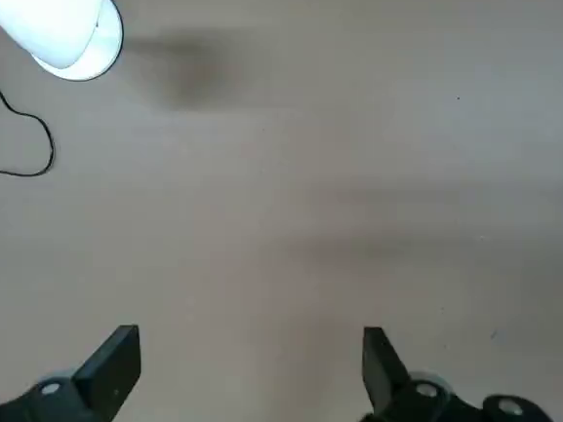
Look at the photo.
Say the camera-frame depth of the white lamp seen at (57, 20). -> 280 millimeters.
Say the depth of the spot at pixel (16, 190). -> 578 millimeters.
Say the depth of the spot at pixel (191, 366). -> 637 millimeters.
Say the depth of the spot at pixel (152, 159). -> 577 millimeters.
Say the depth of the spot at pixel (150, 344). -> 628 millimeters.
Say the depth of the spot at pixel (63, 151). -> 570 millimeters.
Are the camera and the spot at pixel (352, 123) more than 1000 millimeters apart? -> No.
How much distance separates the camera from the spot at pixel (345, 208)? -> 599 millimeters.
